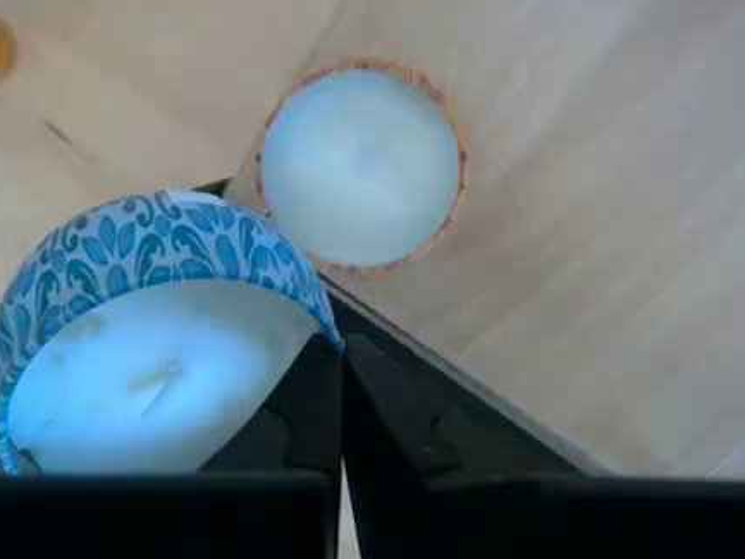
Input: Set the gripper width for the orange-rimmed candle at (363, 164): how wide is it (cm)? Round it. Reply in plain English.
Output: A grasp on the orange-rimmed candle at (363, 164) requires a jaw opening of about 6 cm.
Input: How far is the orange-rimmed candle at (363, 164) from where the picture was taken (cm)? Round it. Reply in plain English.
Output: Looking through the camera, the orange-rimmed candle at (363, 164) is about 16 cm away.
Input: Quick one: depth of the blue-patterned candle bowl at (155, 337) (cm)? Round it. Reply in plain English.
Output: The blue-patterned candle bowl at (155, 337) has a depth from the camera of 11 cm.
